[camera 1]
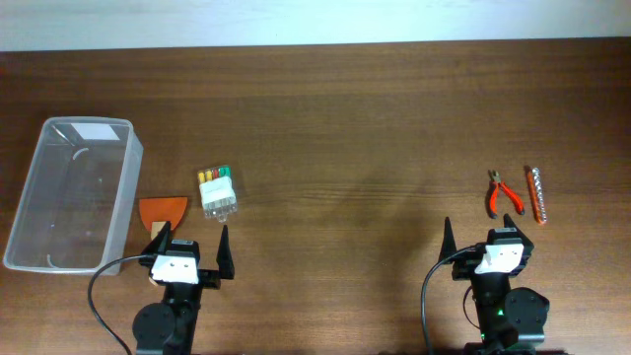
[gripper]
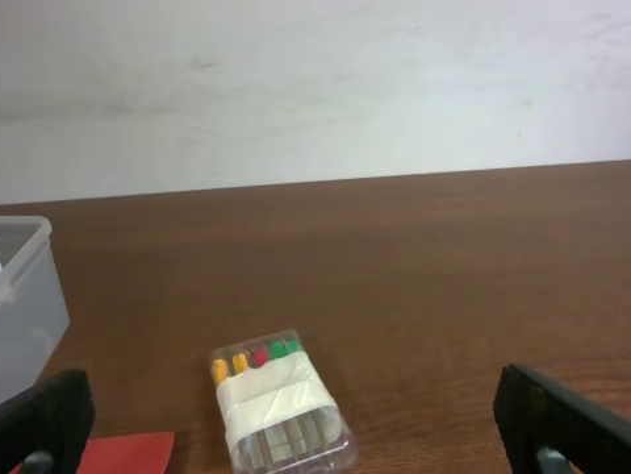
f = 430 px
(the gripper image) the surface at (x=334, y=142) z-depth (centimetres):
61
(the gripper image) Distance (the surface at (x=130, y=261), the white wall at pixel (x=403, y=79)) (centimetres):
42
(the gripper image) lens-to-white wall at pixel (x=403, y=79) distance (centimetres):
58
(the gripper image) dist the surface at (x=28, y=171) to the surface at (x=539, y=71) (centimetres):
72
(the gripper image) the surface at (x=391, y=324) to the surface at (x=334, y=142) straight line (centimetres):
33
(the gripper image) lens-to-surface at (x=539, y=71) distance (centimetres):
60
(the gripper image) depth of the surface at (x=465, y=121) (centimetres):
62
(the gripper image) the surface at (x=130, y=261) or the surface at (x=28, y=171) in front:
surface at (x=130, y=261)
